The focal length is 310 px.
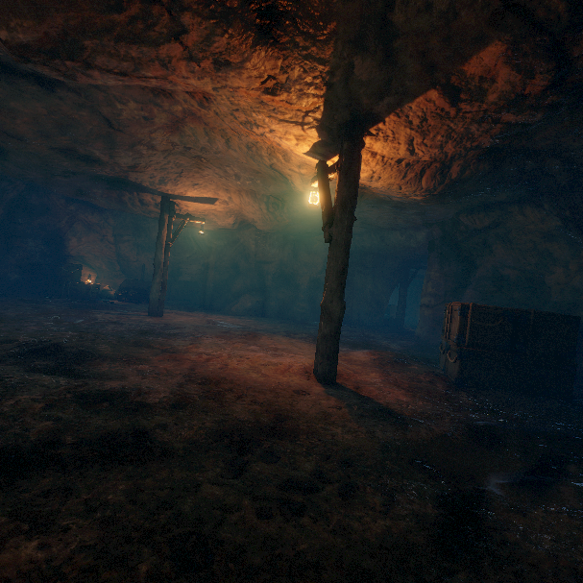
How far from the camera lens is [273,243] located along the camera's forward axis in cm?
1715

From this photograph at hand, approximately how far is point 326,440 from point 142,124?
8213 millimetres

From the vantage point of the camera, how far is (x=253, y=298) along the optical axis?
1690 cm

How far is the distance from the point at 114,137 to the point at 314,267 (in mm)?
12322

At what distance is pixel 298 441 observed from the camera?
127 inches

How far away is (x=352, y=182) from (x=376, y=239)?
11352mm

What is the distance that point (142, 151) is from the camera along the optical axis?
29.3 ft

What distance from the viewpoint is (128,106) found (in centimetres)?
691

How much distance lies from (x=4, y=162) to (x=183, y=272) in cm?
1011

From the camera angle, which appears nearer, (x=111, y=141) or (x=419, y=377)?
(x=419, y=377)

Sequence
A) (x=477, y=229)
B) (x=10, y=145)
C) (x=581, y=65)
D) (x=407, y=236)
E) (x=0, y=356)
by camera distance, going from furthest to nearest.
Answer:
(x=407, y=236) > (x=477, y=229) > (x=10, y=145) > (x=0, y=356) > (x=581, y=65)

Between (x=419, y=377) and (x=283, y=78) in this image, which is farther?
(x=419, y=377)

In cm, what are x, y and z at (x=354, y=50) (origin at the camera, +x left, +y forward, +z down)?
(-88, 427, -333)

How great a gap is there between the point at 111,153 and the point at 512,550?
11.0 meters

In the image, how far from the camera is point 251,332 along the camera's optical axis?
9.42 meters

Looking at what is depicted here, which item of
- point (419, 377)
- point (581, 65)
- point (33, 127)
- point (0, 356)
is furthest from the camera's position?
point (33, 127)

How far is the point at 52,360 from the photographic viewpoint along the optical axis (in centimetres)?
509

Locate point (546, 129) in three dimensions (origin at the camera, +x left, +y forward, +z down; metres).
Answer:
(-4.79, 5.79, -3.04)

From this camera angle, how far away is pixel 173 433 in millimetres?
2969

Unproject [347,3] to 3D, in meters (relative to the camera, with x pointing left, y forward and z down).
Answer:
(-0.67, 3.70, -3.45)

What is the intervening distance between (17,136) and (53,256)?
1201cm

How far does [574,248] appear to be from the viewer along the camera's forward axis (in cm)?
900

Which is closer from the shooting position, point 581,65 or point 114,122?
point 581,65
